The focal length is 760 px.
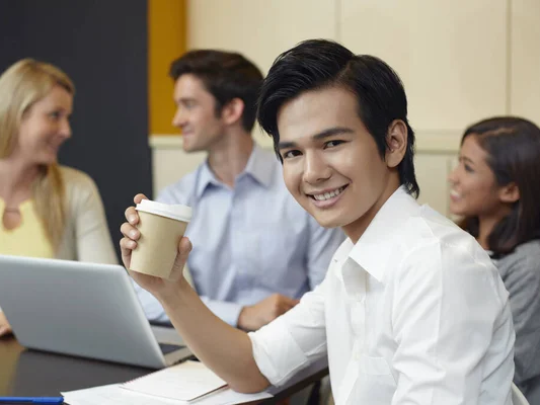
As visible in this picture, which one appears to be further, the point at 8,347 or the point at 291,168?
the point at 8,347

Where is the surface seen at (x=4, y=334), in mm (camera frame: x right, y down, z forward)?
(-681, 339, 1943)

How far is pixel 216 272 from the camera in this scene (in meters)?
2.61

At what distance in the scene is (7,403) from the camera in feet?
4.68

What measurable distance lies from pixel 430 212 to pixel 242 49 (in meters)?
2.68

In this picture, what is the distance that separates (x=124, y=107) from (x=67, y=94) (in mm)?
1229

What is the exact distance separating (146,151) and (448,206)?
1702 millimetres

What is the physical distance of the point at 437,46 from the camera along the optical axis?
329cm

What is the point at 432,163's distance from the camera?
3.12 metres

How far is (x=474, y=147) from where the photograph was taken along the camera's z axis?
86.1 inches

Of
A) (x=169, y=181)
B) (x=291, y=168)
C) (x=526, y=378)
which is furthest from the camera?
(x=169, y=181)

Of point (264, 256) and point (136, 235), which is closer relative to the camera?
point (136, 235)

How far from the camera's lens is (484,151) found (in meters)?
2.16

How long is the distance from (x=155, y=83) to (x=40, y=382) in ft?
8.72

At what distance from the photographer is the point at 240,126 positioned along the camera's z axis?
281 cm

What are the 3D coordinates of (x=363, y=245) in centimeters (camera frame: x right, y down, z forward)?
(16, 8, 134)

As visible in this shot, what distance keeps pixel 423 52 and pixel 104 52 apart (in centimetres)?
175

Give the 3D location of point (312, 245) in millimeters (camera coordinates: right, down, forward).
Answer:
(139, 141, 2492)

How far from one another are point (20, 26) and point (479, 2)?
2.50 meters

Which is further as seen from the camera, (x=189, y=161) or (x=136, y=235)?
(x=189, y=161)

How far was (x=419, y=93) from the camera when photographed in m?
3.37

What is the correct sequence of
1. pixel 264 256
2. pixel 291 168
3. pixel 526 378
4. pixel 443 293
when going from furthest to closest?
pixel 264 256 → pixel 526 378 → pixel 291 168 → pixel 443 293

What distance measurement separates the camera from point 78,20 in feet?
13.6
